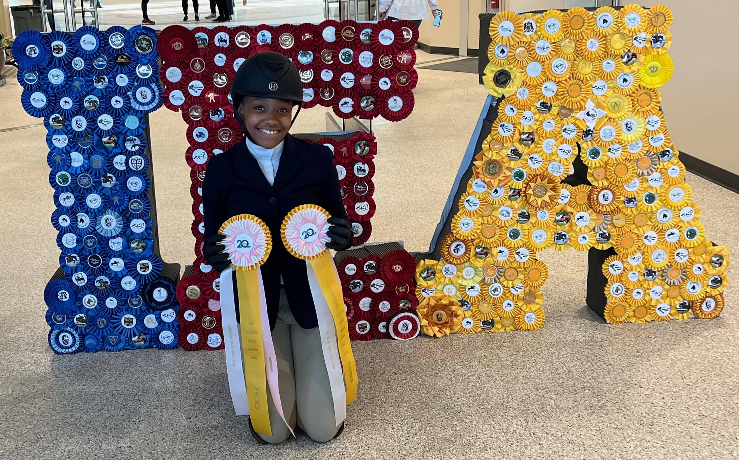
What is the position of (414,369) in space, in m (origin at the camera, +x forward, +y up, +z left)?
(2.38, -0.47, -0.15)

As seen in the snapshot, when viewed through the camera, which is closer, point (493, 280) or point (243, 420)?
point (243, 420)

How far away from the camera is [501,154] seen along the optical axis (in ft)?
7.93

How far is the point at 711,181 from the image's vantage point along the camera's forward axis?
171 inches

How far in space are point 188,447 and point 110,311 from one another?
2.37 ft

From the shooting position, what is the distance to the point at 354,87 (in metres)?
2.34

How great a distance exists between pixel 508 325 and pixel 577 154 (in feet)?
2.28

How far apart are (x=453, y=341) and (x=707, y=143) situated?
2729 millimetres

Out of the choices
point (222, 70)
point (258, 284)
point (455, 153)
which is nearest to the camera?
point (258, 284)

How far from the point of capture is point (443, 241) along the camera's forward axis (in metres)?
2.51

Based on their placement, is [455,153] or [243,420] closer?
[243,420]

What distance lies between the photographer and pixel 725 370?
2.33 metres

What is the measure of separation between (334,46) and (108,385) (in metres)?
1.34

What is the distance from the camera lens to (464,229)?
248cm

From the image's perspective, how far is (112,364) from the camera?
96.2 inches

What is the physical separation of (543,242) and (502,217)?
18 centimetres

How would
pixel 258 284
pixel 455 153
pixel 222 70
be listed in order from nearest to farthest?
pixel 258 284
pixel 222 70
pixel 455 153

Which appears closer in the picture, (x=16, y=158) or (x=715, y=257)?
(x=715, y=257)

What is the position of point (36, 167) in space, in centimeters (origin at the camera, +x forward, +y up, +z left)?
(497, 44, 236)

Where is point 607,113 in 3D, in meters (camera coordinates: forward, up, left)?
(2.39, 0.40, -0.81)

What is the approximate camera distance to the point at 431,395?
2225 mm

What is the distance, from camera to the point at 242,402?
1.97m

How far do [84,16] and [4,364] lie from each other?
49.9 inches
